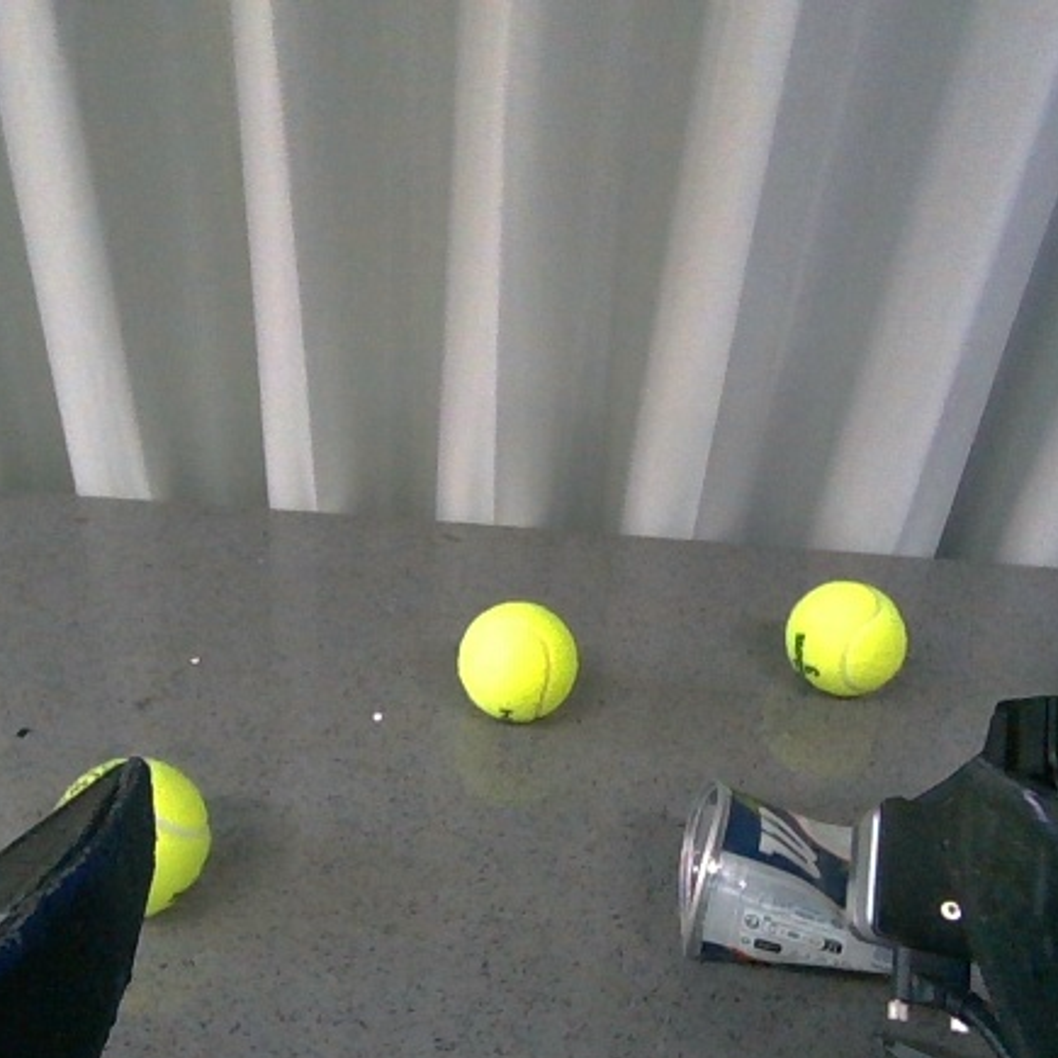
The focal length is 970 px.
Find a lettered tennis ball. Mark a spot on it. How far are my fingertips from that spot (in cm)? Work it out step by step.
Where the fingertips would meet: pixel (538, 802), depth ~ 10.2 cm
Lettered tennis ball: pixel (847, 638), depth ~ 56.9 cm
Forward = object depth - fingertip depth = 56.9 - 10.2 = 46.7 cm
Right of the fingertips ~ 22.3 cm
Down from the fingertips ~ 0.2 cm
Distance = sqrt(forward**2 + right**2 + down**2) = sqrt(46.7**2 + 22.3**2 + 0.2**2) = 51.8 cm
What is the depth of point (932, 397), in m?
0.684
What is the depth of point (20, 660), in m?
0.590
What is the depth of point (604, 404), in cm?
72.3
